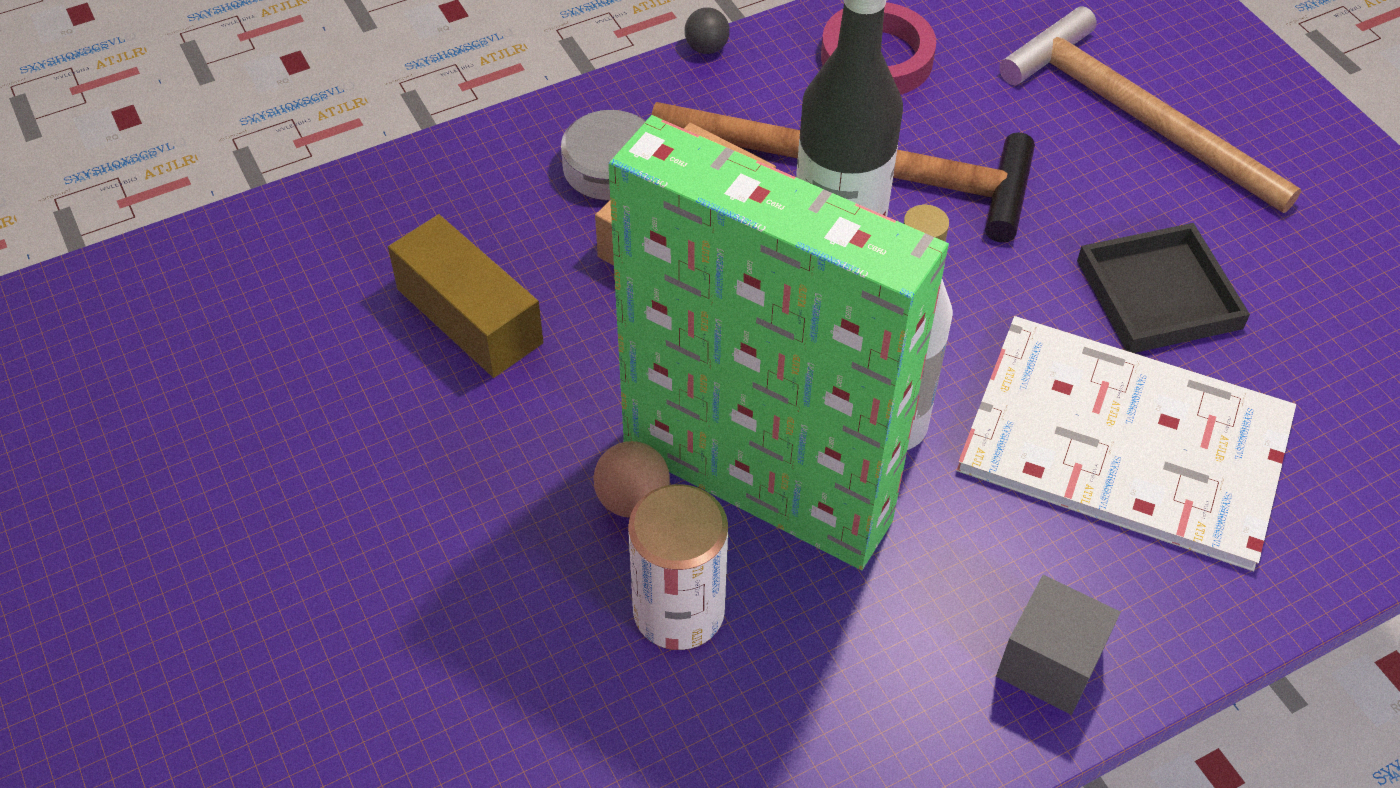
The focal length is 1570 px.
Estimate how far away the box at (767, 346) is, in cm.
104.5
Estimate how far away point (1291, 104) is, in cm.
145.5
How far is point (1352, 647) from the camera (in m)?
1.892
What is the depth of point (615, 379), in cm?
126.0
